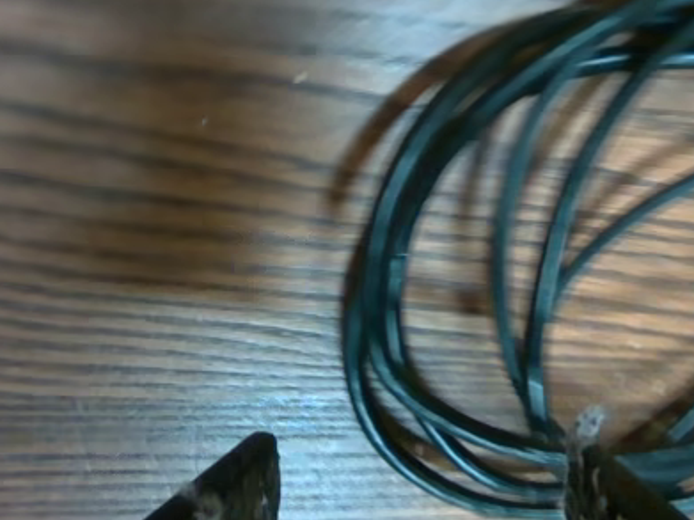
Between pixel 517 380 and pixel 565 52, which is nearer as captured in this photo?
pixel 565 52

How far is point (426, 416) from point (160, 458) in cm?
5.8

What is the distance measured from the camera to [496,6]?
0.355 ft

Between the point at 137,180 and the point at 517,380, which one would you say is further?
the point at 517,380

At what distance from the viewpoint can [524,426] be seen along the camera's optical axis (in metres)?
0.139

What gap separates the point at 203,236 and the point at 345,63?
0.043 metres

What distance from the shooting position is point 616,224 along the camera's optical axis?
0.406 ft

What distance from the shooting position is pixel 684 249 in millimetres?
129

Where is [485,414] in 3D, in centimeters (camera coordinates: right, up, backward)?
(3.4, -3.8, -13.7)

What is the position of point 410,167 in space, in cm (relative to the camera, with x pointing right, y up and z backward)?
(1.3, 1.8, -11.4)

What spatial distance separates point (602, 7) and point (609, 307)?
67 mm

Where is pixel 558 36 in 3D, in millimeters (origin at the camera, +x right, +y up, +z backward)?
(41, 44, -108)

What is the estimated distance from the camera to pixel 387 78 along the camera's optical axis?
0.110 metres

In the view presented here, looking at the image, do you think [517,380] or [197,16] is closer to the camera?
[197,16]

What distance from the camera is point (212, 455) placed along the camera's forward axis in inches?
5.21

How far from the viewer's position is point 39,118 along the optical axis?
0.354ft

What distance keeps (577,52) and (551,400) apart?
82 mm

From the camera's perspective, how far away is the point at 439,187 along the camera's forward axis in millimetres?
118

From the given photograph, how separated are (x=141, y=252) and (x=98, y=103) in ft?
0.091

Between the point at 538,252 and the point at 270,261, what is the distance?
58 mm

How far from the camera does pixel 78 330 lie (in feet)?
0.395
